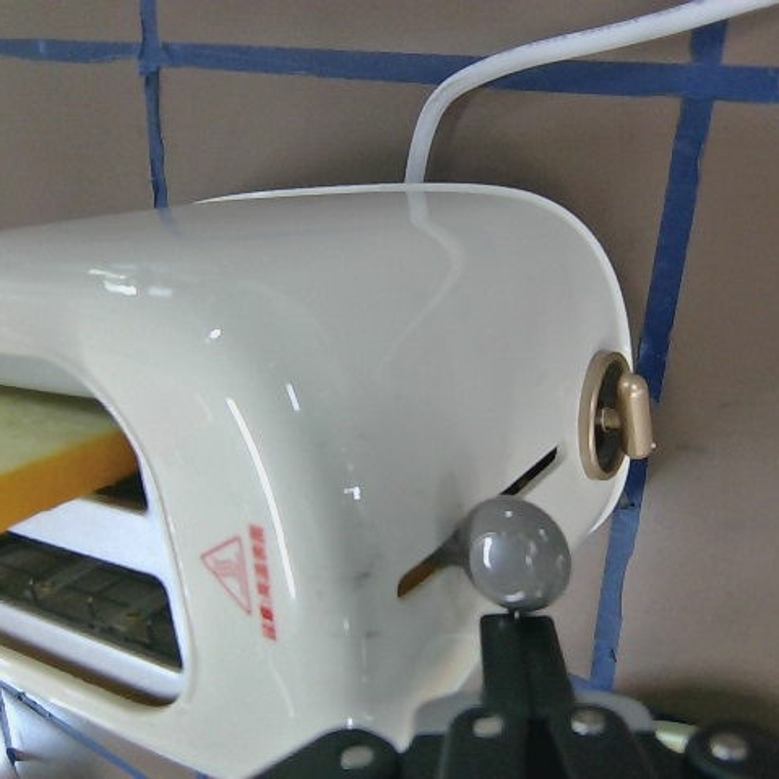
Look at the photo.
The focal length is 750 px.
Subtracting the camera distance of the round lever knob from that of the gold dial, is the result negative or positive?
Positive.
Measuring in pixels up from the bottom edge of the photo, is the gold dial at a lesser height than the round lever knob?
No.
